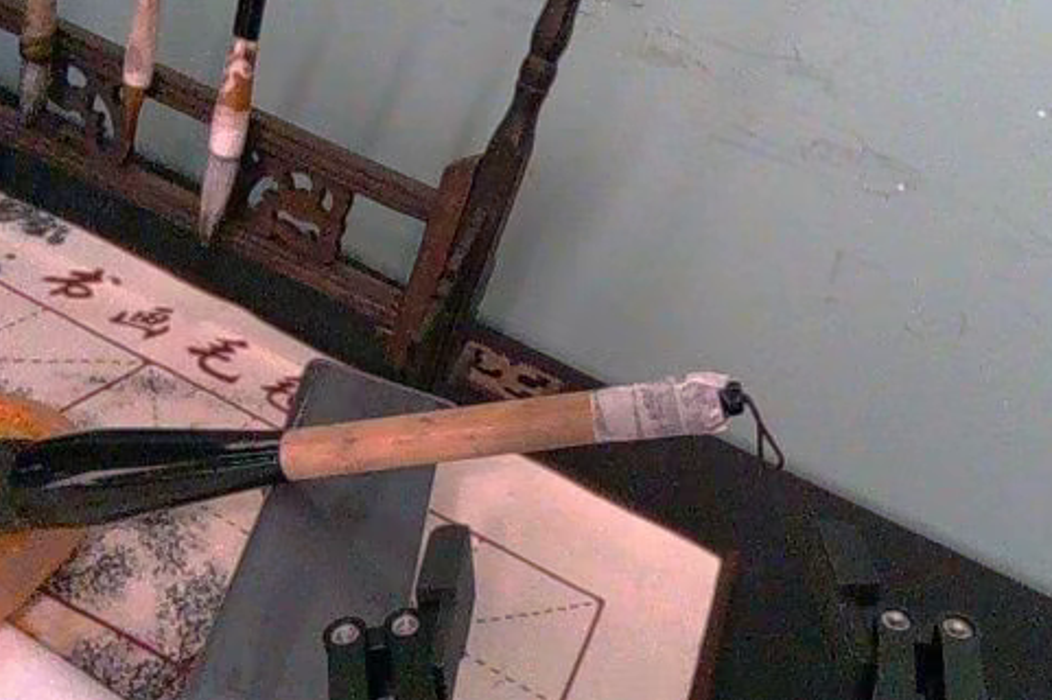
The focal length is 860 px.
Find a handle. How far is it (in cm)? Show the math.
Pixel: (670, 407)
Endpoints: (281, 452), (720, 401)
Span in the image = √((720 - 281)² + (452 - 401)²) = 442 px
Physical span ≈ 11.0 cm
Distance = focal length · physical span / span in the image = 860 · 11.0 / 442 = 21.4 cm
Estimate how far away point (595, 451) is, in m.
0.396
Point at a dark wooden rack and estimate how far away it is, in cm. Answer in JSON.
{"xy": [300, 184], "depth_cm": 33.6}
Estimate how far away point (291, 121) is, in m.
0.461
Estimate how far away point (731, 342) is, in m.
0.434
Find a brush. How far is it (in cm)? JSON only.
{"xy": [92, 475], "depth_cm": 22.6}
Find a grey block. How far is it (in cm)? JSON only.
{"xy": [335, 545], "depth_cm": 22.1}
